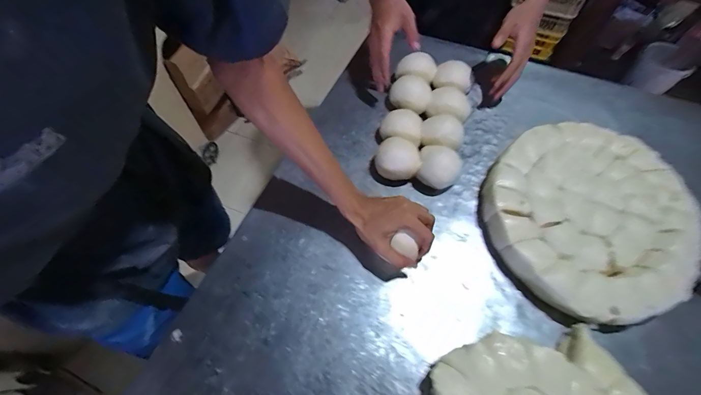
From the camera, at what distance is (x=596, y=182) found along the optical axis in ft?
1.658

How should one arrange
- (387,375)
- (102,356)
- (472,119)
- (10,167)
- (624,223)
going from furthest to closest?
(102,356)
(472,119)
(624,223)
(387,375)
(10,167)

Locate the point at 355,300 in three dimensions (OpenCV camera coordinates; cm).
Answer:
(0.8, 14.9, 45.7)

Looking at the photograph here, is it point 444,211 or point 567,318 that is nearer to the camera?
point 567,318

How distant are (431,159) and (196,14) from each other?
388 millimetres

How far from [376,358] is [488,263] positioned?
0.727 ft

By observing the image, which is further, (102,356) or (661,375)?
(102,356)

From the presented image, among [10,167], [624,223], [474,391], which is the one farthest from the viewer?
[624,223]

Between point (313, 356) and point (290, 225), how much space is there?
19.7 cm

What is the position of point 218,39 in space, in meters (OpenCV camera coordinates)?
(-0.126, -0.150, 0.298)

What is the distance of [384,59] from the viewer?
0.577 m

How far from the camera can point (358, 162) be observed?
573 millimetres

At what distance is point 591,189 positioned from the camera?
49.9cm

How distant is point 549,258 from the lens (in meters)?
0.449

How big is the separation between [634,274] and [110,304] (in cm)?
74.5

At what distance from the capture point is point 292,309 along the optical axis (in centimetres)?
44.9

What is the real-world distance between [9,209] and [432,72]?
2.078ft

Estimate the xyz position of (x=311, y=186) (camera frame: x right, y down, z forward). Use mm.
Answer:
(-68, -20, 546)

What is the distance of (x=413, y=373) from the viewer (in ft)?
1.330

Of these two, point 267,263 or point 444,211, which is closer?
point 267,263

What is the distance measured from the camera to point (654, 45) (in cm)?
139.8

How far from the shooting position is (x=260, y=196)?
1.536 meters

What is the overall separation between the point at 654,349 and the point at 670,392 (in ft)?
0.181
